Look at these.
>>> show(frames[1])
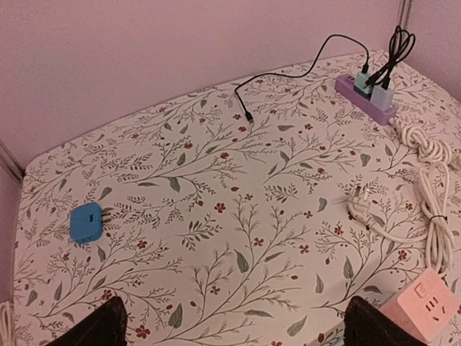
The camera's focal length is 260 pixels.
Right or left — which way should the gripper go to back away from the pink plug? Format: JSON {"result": "left"}
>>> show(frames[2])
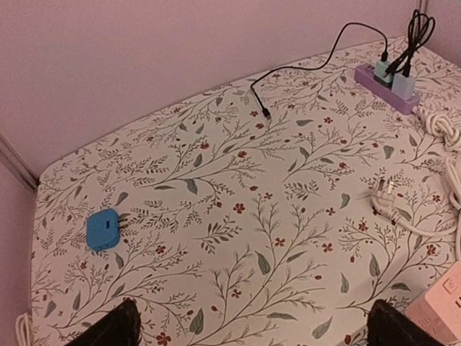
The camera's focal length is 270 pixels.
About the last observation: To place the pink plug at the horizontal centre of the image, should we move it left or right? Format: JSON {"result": "left"}
